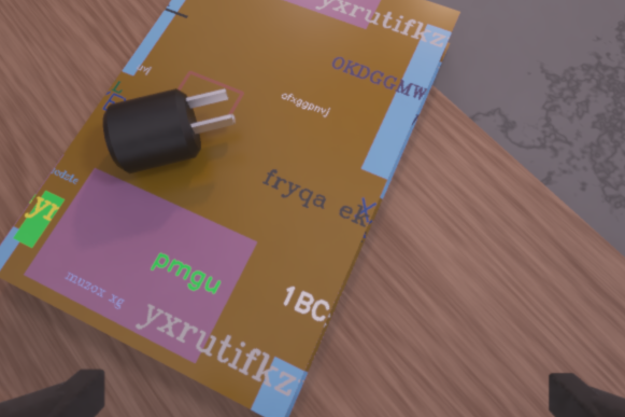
In the image, to point at the book, up or down for the end effector? Up
Is the book right of the gripper or left of it? Left
How far should I advance the hand so its fingertips are level with the plug? 7.8 centimeters
Going 7 centimeters along the direction the fingers point: short of the book still? (Y/N) Y
I need the distance from the fingertips to the surface at (41, 59). 25.1 centimeters
I'm aiming for the plug: left or right from here? Left
